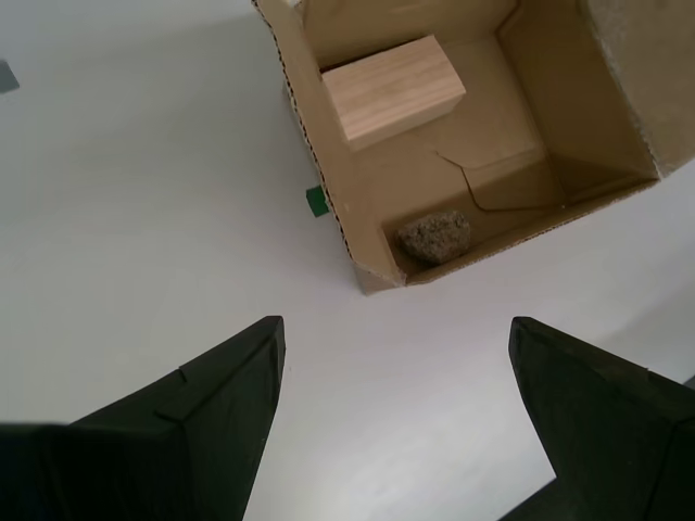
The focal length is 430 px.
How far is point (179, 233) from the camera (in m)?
0.347
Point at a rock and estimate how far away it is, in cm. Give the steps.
Pixel: (438, 238)
Endpoints: (407, 251), (468, 224)
Size in pixels = sqrt((468 - 407)^2 + (251 - 224)^2) = 67 px
Physical size: about 5.9 cm
Distance = focal length * physical size / size in pixels = 430 * 5.9 / 67 = 37.9 cm
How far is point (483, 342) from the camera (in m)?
0.400
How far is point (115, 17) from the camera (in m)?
0.347
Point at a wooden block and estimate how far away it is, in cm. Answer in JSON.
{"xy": [406, 86], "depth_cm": 35.7}
